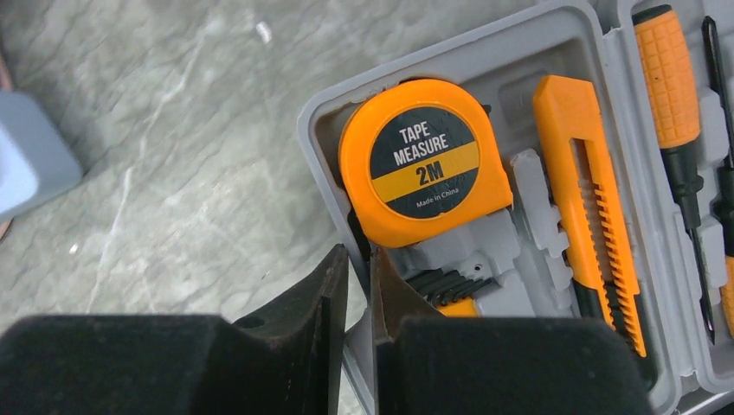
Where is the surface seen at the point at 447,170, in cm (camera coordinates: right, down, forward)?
(2.8, -1.3, 14.1)

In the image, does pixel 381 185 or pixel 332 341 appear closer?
pixel 332 341

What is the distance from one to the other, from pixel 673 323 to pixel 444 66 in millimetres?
163

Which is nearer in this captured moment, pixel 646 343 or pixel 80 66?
pixel 80 66

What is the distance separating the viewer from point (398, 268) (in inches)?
6.24

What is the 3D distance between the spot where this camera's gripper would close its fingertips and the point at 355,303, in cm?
4.0

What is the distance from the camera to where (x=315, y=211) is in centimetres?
17.3

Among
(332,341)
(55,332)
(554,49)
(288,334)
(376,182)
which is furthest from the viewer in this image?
(554,49)

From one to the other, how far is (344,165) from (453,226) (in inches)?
1.92

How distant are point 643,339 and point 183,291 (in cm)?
22.1

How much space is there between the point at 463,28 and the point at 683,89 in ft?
0.31

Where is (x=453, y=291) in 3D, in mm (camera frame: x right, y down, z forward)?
(34, 36, 159)

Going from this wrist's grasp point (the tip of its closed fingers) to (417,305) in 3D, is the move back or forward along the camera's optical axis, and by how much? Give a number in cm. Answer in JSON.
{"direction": "back", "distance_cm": 6.4}

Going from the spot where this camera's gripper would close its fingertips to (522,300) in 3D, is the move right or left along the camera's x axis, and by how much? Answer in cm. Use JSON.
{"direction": "right", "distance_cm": 7.2}

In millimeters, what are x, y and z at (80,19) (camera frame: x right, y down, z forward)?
(-118, -75, 149)

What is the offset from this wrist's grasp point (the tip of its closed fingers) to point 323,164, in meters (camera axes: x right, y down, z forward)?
(-0.015, -0.035, 0.003)

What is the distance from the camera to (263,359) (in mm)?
46

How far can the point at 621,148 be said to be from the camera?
157 millimetres

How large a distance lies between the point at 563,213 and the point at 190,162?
0.16 metres

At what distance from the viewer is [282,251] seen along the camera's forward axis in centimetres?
17.6

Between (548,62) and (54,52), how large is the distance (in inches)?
8.11

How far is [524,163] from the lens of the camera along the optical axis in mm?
156

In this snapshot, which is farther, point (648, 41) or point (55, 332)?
point (648, 41)

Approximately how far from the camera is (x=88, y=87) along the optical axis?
0.15 m

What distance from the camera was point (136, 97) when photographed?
0.514ft

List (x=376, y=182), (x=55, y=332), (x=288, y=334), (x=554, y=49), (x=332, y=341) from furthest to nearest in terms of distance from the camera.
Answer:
(x=554, y=49)
(x=376, y=182)
(x=332, y=341)
(x=288, y=334)
(x=55, y=332)

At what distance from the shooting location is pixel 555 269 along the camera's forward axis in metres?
0.17
